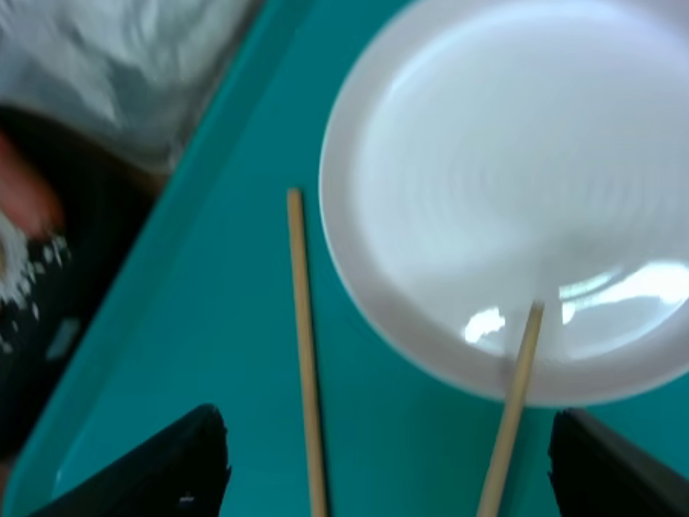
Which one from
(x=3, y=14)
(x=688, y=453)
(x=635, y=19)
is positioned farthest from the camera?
(x=3, y=14)

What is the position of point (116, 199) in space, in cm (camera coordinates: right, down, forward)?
(-12.2, -3.2, 27.5)

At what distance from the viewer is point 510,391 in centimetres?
17.7

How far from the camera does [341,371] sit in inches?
9.00

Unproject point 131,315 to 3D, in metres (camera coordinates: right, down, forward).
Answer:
(-0.111, 0.030, 0.271)

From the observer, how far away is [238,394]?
9.68 inches

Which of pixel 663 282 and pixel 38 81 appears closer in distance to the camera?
pixel 663 282

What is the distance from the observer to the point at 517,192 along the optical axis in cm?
20.9

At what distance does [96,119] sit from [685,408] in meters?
0.31

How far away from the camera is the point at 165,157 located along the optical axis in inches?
10.87

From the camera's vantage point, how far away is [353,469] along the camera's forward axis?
0.22m

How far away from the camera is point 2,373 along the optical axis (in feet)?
0.99

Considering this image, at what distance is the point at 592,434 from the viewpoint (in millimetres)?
76

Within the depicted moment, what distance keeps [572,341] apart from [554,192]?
6.3cm

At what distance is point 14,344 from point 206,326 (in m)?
0.13

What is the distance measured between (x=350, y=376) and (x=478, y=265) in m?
0.08

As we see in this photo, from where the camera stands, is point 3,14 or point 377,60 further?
point 3,14

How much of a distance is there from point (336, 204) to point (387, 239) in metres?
0.03

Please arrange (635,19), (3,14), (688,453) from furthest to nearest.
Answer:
1. (3,14)
2. (635,19)
3. (688,453)

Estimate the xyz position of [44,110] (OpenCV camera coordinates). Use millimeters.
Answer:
(-159, -79, 275)

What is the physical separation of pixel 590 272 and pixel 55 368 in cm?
26.5

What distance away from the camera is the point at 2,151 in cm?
30.2
